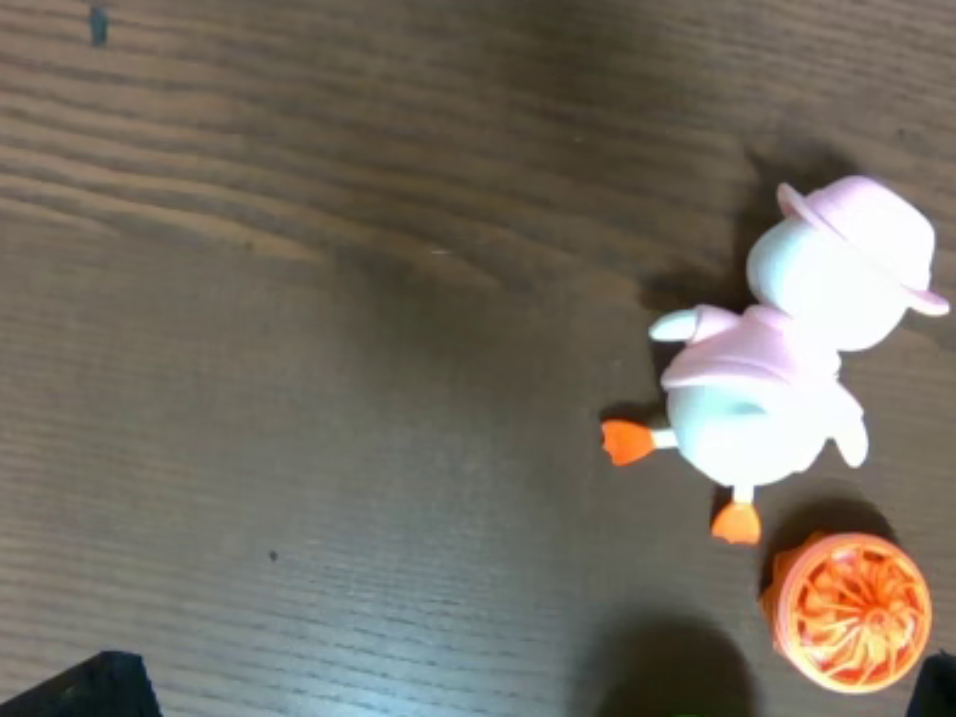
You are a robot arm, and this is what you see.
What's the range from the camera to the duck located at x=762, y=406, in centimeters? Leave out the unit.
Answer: 23.4
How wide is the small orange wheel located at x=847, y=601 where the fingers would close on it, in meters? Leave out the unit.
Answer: 0.053
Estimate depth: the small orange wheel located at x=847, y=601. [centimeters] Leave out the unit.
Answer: 25.7
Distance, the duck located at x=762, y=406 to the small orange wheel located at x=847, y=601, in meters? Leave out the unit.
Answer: 0.076
